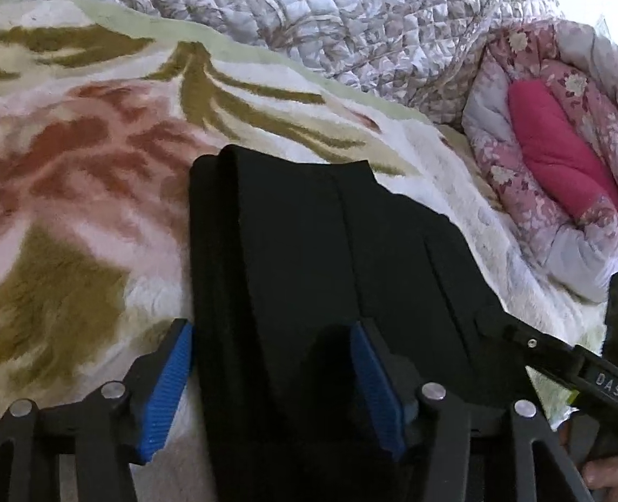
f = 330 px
Figure out whether point (194, 11) or the floral fleece blanket at (4, 218) is nearer the camera. Answer in a sentence.
=> Between the floral fleece blanket at (4, 218) and point (194, 11), the one closer to the camera is the floral fleece blanket at (4, 218).
Please verify whether the lens is less than 6.7 centimetres from the black pants at (328, 278).
=> no
For point (486, 257) and point (342, 404), whose distance to the camera is larger? Answer in a sentence.
=> Of point (486, 257) and point (342, 404), the one with the larger depth is point (486, 257).
the depth at point (365, 201)? Answer in a sentence.
=> Point (365, 201) appears at a camera distance of 18.4 centimetres.
Distance of the black pants at (328, 278) relative to the floral fleece blanket at (4, 218)? Answer in a sentence.
=> A string stretched from the floral fleece blanket at (4, 218) to the black pants at (328, 278) would measure 14.6 centimetres.
Compute the depth of point (510, 381) in camera coordinates. Answer in a sentence.
=> Seen from the camera, point (510, 381) lies at a depth of 14.7 centimetres.
